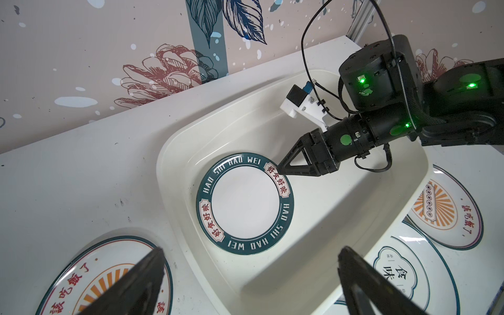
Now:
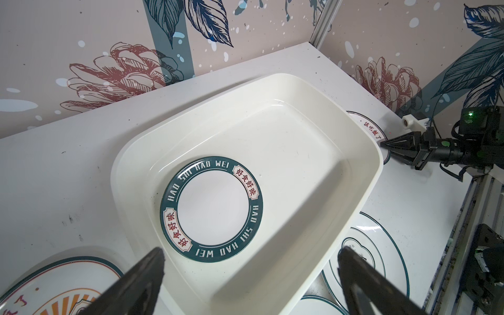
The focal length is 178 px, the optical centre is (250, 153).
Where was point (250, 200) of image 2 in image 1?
[281, 198]
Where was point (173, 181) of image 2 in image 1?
[208, 174]
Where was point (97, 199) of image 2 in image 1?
[142, 186]
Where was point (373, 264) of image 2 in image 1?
[415, 279]
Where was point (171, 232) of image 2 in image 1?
[206, 222]
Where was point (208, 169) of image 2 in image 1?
[240, 165]
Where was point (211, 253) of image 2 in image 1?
[242, 246]
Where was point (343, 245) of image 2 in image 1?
[380, 254]
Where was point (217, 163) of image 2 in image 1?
[249, 159]
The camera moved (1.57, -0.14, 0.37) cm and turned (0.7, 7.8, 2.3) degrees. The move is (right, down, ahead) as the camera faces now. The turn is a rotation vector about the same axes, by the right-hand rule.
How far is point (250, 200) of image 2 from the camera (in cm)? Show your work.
In image 1: (281, 198)
Lens distortion: small
Corrected for the turn = (281, 198) rotated by (-0.7, -7.8, -2.3) degrees = (258, 199)
Parallax in x = 258 - 250 = 8 px, too small to triangulate
Estimated depth ≈ 34.4 cm
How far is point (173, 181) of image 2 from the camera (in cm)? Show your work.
In image 1: (208, 174)
Lens distortion: small
Corrected for the turn = (208, 174) rotated by (-0.7, -7.8, -2.3) degrees = (182, 179)
Parallax in x = 182 - 173 = 9 px, too small to triangulate
Estimated depth ≈ 32.9 cm
